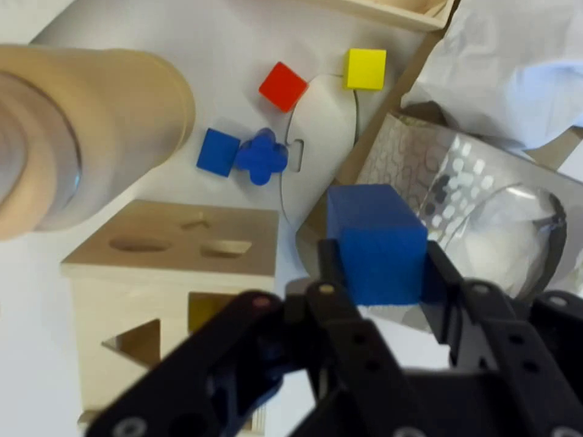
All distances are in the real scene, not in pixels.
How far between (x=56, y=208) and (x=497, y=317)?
0.587 feet

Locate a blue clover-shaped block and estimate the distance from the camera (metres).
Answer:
[261,155], 0.370 metres

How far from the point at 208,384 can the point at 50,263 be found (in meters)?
0.410

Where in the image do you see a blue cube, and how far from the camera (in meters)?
(219, 153), 0.390 meters

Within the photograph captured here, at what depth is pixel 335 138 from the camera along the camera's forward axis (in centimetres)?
40.1

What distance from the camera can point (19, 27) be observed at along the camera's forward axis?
321 mm

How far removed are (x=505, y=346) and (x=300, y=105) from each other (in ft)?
1.061

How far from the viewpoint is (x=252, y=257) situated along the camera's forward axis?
0.320 meters

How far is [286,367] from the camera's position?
0.121 meters

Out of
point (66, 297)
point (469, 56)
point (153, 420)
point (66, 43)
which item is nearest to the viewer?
point (153, 420)

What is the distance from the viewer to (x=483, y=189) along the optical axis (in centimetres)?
25.6

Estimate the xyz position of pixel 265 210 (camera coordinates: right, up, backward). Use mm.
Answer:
(-25, 7, -424)

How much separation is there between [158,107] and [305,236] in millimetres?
171

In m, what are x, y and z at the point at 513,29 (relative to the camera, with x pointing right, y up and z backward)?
(0.148, 0.126, -0.298)

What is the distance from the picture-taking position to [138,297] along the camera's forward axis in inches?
12.05

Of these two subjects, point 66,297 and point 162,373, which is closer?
point 162,373

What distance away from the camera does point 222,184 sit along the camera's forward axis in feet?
1.367

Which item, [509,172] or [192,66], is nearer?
[509,172]

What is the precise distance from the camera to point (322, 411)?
0.086 meters
